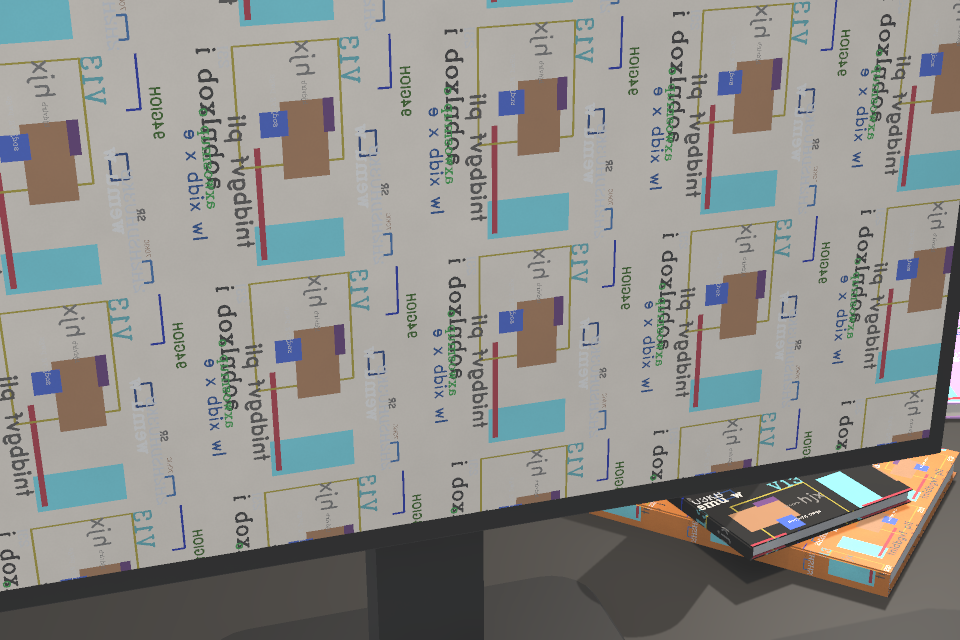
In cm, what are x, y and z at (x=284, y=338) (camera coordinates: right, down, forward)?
(-8.6, 0.8, 66.6)

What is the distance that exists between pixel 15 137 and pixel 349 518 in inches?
9.29

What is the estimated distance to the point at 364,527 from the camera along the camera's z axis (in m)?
0.717

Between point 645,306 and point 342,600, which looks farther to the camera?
point 342,600

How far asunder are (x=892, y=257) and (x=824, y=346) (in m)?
0.055

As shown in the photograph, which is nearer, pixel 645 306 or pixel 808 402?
pixel 645 306

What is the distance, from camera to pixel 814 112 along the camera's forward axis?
701 millimetres

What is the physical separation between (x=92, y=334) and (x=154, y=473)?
0.241ft

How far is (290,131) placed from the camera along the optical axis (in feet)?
2.068

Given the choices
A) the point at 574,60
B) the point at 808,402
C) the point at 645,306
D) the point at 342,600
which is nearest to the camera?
the point at 574,60

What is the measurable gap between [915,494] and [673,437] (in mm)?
262

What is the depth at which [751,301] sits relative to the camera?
0.732 m

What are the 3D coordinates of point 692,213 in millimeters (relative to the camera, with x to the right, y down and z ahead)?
(99, -50, 703)

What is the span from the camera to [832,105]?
0.702m

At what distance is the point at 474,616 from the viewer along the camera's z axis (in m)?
0.769

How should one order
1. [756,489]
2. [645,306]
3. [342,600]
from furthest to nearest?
[756,489], [342,600], [645,306]

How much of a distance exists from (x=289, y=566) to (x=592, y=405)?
0.856 feet

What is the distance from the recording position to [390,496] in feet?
2.344

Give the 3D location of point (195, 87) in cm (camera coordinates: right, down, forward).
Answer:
(-11.5, -9.4, 61.1)

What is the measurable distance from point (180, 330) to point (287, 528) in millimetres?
114

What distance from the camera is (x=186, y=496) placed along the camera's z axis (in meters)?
0.683

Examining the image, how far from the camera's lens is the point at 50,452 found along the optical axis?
0.655 metres

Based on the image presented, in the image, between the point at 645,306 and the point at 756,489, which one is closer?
the point at 645,306
